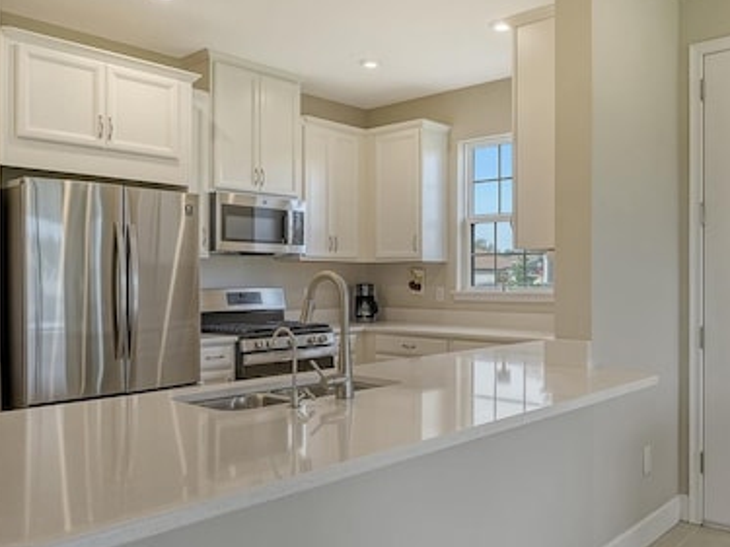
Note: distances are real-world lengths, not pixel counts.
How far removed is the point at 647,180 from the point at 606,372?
3.60 feet

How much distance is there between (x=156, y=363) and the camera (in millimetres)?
3596

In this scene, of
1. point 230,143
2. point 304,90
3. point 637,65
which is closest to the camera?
point 637,65

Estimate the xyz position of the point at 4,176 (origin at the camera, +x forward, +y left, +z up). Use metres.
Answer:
(3.67, 1.82, 0.50)

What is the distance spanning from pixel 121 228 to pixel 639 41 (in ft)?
8.61

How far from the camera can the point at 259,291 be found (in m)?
4.80

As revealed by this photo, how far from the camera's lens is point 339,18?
365 centimetres

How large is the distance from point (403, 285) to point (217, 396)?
3394 mm

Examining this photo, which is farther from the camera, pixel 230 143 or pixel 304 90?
pixel 304 90

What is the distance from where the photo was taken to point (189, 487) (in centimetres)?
113

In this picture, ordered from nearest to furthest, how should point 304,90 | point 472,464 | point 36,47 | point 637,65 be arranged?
point 472,464
point 637,65
point 36,47
point 304,90

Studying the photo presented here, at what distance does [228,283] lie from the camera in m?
4.73

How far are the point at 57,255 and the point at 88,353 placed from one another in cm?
48

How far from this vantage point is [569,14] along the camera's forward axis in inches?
102

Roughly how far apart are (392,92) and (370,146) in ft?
1.46

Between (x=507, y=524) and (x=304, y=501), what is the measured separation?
2.84 feet

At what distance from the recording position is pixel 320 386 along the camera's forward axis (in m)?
2.15

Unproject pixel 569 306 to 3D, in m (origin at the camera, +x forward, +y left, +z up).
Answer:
(2.58, -0.82, -0.13)

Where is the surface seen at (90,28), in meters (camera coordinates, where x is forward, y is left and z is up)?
(3.98, 1.52, 1.38)

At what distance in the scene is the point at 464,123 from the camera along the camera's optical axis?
4.87 meters

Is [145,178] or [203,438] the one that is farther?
[145,178]

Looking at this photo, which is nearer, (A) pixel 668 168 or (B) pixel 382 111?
(A) pixel 668 168

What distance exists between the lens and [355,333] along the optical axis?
15.5ft
